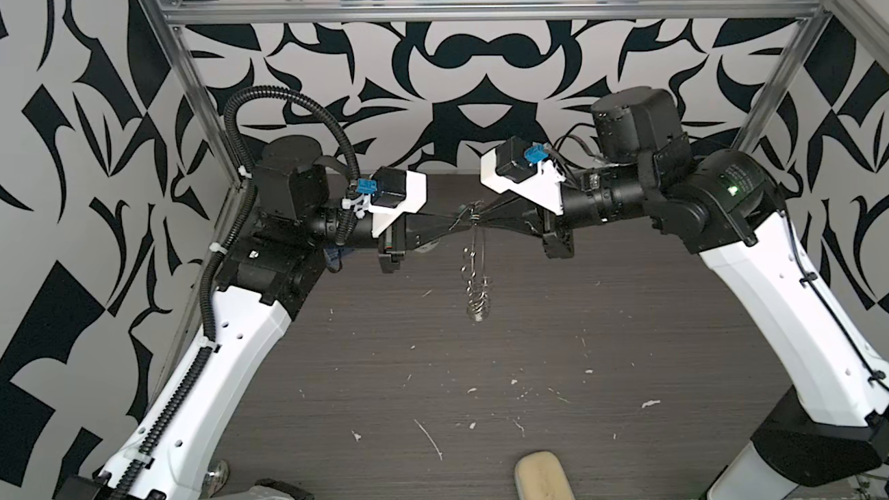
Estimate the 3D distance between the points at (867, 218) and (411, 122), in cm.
86.9
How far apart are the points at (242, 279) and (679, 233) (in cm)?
39.5
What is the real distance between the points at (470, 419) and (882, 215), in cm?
74.2
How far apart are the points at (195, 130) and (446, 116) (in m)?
0.543
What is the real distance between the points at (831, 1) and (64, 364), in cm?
136.1
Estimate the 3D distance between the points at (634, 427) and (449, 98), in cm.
73.6
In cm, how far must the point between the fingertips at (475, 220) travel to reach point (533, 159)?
14.0
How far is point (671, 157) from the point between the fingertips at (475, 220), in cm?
21.7
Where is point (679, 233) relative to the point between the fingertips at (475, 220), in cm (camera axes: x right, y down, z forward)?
16.7, 1.2, -14.5
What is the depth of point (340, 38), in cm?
100.7
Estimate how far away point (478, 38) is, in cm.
101.3
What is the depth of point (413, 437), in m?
0.853
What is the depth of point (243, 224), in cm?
52.9
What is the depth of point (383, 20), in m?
0.992
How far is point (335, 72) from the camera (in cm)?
106.7
